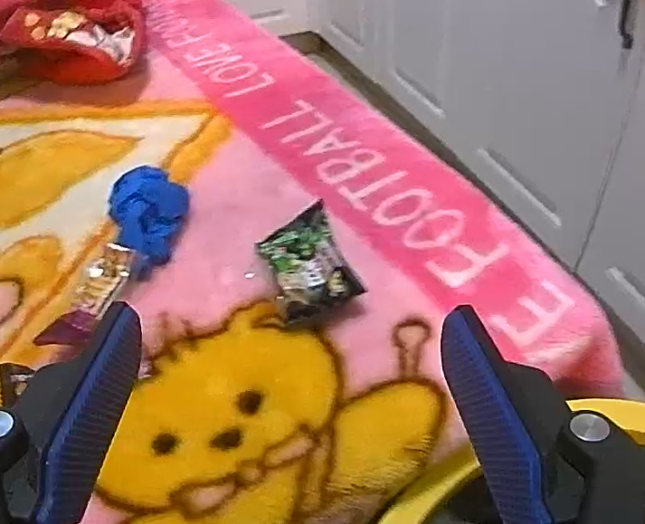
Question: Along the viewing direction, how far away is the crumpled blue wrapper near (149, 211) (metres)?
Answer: Roughly 0.336 metres

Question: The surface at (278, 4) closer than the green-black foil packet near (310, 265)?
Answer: No

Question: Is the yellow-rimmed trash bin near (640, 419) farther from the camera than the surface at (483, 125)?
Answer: No

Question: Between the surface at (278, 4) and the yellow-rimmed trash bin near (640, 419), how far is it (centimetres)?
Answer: Roughly 163.4 centimetres

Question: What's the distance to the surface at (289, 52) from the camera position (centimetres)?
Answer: Roughly 55.6 centimetres

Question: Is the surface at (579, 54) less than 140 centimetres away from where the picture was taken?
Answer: Yes

